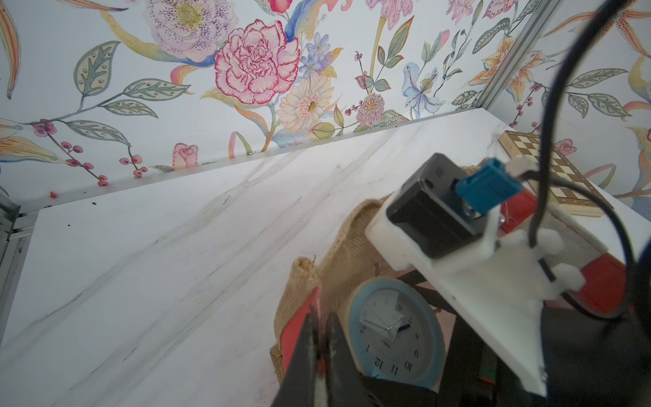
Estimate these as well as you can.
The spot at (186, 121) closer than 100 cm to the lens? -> yes
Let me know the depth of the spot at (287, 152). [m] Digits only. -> 0.510
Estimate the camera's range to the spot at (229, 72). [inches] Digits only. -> 15.1
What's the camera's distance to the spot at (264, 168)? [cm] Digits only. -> 46.1
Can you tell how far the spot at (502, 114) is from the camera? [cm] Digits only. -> 74.9
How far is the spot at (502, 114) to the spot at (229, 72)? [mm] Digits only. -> 837
